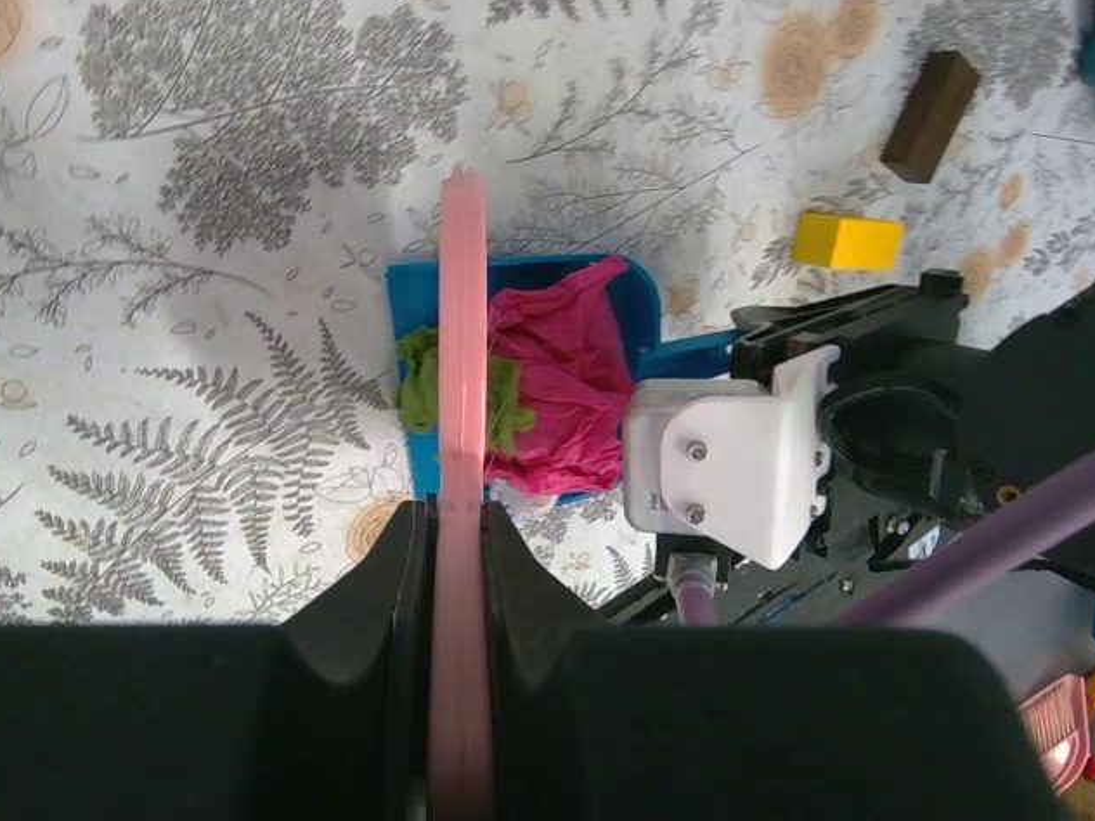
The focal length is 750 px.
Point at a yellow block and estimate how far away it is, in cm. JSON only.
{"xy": [839, 241], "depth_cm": 37.1}
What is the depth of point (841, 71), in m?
0.366
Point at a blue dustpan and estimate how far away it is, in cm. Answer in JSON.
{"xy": [692, 357], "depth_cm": 33.5}
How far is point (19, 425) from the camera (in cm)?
25.4
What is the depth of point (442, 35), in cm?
27.4
